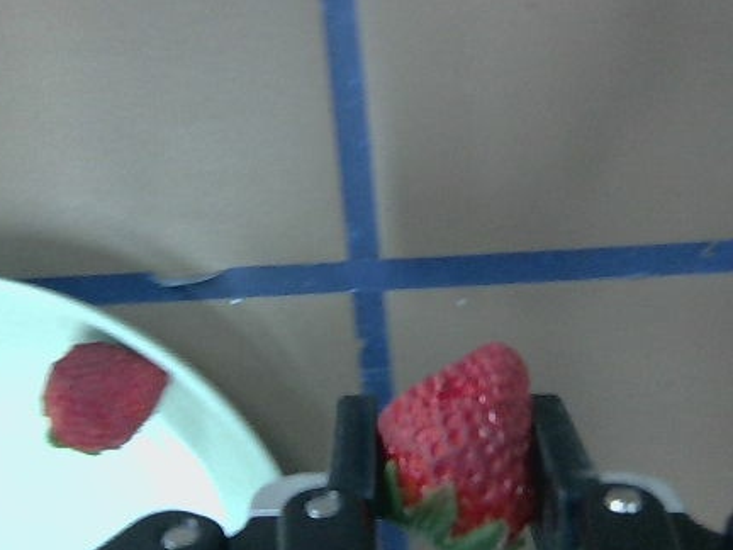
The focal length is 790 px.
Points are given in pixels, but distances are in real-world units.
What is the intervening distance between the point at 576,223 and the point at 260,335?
10.2 centimetres

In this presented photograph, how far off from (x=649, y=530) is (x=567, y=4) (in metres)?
0.157

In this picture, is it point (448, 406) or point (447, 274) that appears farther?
point (447, 274)

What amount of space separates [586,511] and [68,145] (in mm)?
185

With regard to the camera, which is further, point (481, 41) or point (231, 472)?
point (231, 472)

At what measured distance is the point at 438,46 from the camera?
22.1 cm

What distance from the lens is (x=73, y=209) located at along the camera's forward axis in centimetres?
24.0

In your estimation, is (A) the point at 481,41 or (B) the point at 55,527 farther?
(B) the point at 55,527

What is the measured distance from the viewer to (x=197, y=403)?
23.4cm

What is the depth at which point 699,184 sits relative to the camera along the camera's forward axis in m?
0.227

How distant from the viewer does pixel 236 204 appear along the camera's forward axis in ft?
0.777

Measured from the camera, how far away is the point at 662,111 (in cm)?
22.2

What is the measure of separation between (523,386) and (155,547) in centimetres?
7.4

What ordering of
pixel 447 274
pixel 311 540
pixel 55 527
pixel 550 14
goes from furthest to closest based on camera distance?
pixel 55 527 > pixel 447 274 > pixel 550 14 > pixel 311 540

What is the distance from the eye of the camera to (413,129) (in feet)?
0.747

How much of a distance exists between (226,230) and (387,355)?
6.2 cm

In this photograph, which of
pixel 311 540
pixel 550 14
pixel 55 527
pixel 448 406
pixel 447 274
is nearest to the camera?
pixel 311 540

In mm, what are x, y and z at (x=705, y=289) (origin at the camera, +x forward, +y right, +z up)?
(235, 102, -4)

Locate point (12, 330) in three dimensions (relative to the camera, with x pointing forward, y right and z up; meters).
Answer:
(0.239, -0.104, -0.016)

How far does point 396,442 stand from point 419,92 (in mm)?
119

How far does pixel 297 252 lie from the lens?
0.240 m

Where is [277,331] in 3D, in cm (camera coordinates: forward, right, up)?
(24.7, -2.7, -1.7)

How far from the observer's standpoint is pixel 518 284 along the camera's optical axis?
0.238 metres
